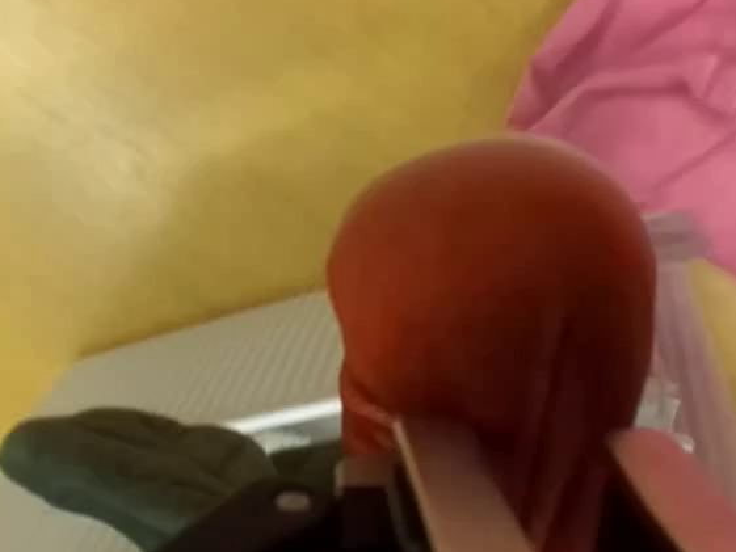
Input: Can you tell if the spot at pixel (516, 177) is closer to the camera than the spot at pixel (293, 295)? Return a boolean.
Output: true
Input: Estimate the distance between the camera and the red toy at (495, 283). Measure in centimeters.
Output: 13.3cm
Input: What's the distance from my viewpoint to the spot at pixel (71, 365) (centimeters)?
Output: 43.0cm
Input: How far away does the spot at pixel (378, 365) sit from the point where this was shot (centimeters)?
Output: 14.1cm
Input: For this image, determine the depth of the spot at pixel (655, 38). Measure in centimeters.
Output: 30.4cm
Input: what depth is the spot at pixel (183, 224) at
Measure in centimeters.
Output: 38.3cm
